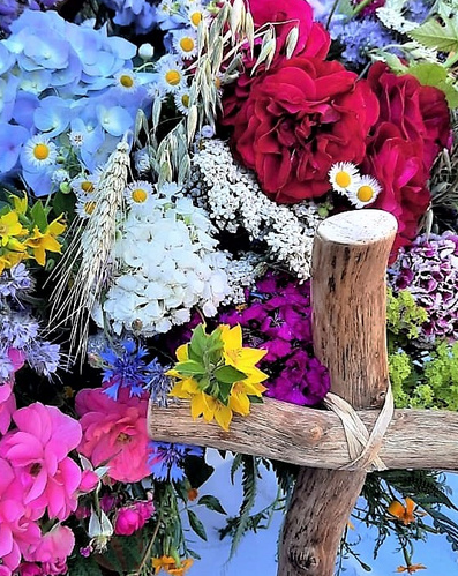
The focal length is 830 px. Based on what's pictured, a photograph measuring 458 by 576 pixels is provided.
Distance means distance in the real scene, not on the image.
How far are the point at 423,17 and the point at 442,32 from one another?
0.13 meters

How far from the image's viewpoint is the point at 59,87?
2.25 feet

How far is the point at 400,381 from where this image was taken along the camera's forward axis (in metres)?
0.75

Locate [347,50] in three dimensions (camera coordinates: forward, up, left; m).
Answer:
(0.85, 0.24, -0.12)

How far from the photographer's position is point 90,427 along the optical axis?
712 mm

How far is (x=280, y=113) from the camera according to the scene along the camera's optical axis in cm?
67

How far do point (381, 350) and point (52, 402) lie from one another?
33 cm

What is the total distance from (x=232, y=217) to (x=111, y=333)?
0.14 meters

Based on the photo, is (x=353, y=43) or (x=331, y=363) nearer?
(x=331, y=363)

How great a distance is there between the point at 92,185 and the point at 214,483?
1.98 ft

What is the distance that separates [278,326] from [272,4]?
0.91 ft

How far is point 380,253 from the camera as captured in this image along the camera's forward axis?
2.02 feet

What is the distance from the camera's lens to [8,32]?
2.57 ft

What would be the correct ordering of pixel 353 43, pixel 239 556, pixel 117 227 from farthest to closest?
1. pixel 239 556
2. pixel 353 43
3. pixel 117 227

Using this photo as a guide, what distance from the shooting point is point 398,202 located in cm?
72

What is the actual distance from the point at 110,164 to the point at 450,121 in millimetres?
333

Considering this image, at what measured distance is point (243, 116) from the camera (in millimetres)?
690

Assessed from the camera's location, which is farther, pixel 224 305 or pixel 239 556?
pixel 239 556

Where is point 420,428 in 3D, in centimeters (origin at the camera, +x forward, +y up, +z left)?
(71, -12, -16)

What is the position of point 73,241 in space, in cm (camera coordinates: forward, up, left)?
(67, 4, 13)

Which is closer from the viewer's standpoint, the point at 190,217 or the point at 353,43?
the point at 190,217

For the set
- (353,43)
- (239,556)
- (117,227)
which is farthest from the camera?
(239,556)

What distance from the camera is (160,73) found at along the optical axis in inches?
27.0
